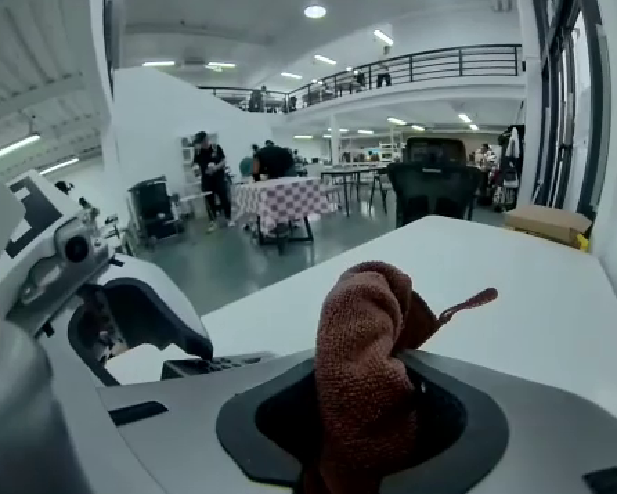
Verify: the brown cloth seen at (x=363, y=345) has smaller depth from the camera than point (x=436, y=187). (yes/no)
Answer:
yes
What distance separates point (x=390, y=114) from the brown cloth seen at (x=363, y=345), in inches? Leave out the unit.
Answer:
237.7
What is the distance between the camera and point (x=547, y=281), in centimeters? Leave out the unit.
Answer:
24.5
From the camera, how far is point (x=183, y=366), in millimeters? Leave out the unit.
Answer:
129
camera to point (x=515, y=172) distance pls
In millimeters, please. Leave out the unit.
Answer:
2330
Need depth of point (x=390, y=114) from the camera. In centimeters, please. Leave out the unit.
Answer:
457.3
